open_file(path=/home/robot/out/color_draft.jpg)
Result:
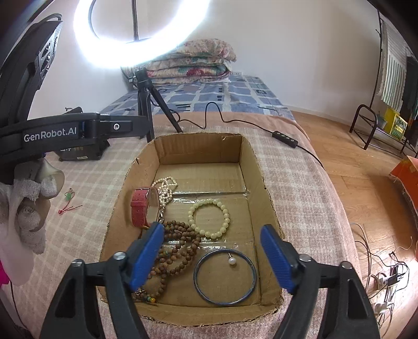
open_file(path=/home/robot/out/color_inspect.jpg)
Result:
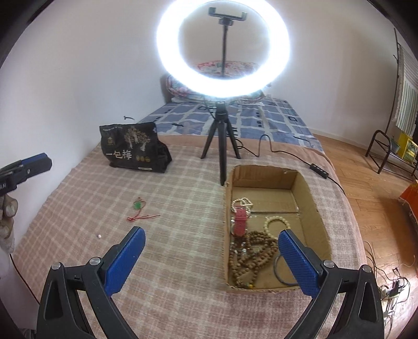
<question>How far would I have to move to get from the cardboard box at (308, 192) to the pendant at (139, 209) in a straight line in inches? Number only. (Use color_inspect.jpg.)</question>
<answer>14.8</answer>
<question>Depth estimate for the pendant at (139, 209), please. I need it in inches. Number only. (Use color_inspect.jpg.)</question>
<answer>13.6</answer>
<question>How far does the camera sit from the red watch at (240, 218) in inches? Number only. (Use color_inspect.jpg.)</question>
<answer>10.0</answer>
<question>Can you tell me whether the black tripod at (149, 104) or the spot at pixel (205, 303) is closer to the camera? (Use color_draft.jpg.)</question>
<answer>spot at pixel (205, 303)</answer>
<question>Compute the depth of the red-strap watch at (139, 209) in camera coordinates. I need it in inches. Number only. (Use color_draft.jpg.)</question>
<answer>6.8</answer>
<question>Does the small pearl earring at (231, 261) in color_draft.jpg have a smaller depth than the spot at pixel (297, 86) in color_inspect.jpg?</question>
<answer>yes</answer>
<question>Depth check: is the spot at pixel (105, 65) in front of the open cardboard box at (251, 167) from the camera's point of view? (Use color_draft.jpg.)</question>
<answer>no</answer>
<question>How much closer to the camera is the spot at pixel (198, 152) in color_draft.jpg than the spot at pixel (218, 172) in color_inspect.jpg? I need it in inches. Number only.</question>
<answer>6.2</answer>
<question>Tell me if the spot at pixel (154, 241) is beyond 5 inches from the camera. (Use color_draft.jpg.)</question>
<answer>no</answer>
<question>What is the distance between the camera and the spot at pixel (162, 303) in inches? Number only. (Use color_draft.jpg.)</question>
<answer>5.4</answer>
